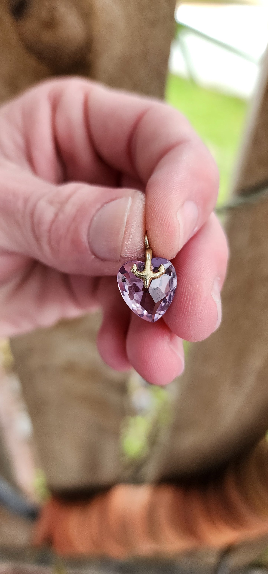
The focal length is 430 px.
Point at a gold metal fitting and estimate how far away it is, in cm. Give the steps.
Position in the image: (147, 267)
Edge pixels: (146, 233), (148, 288)
Apparent size = sqrt((148 - 146)^2 + (288 - 233)^2) = 55 px
Physical size ≈ 1.2 cm
Depth = focal length * physical size / apparent size = 430 * 1.2 / 55 = 9.4 cm
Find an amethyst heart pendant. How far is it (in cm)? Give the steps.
Position in the image: (148, 285)
Edge pixels: (146, 234), (150, 322)
Apparent size = sqrt((150 - 146)^2 + (322 - 234)^2) = 88 px
Physical size ≈ 2.0 cm
Depth = focal length * physical size / apparent size = 430 * 2.0 / 88 = 9.8 cm
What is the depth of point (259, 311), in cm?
14.3
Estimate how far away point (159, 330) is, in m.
0.113
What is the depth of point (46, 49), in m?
0.133
